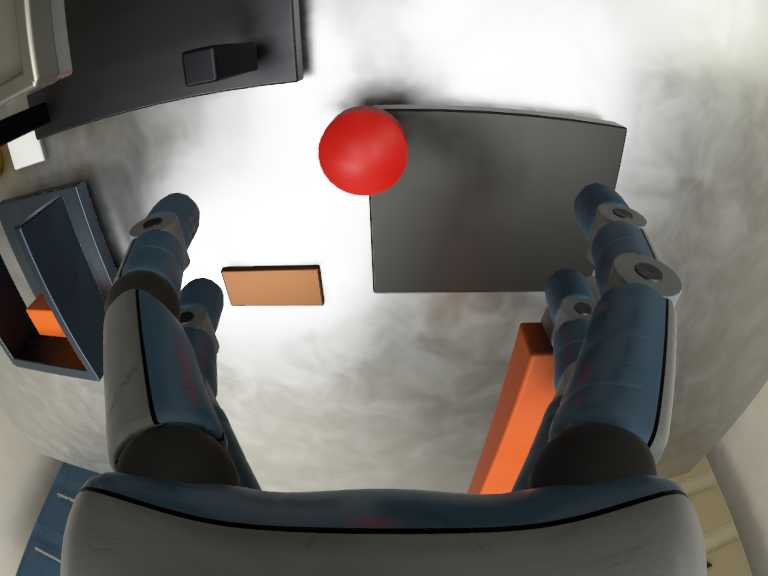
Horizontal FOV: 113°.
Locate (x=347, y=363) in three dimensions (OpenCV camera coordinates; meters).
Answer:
(-0.037, 0.077, 0.392)

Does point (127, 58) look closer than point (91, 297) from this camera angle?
Yes

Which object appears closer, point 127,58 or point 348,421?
point 127,58

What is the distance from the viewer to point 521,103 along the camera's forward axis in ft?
0.79

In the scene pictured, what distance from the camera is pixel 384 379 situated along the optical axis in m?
0.41

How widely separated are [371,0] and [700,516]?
90.25 inches

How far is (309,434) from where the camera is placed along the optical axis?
47.4 cm

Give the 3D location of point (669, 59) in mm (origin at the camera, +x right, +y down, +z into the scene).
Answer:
(219, -175, 204)

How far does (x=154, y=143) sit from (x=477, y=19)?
25.6 centimetres

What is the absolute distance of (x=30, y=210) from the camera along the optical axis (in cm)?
26.4

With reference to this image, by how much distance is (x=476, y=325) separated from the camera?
35.9cm

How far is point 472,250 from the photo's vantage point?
27.7cm

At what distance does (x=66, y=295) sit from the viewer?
0.25m

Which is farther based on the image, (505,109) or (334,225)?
(334,225)

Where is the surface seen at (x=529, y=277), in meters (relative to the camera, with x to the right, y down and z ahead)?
(0.114, -0.008, 0.290)

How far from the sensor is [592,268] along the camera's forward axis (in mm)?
283

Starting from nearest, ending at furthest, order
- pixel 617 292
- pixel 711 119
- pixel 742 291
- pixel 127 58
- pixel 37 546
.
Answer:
pixel 617 292, pixel 127 58, pixel 711 119, pixel 742 291, pixel 37 546

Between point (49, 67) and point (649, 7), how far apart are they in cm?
34.5

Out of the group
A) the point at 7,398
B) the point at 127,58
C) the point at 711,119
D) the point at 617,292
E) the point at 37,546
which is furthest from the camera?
the point at 37,546

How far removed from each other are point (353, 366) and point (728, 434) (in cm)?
247.4

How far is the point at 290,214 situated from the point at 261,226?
0.03 meters

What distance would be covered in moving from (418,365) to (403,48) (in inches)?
11.49

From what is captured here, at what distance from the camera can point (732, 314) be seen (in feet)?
1.14
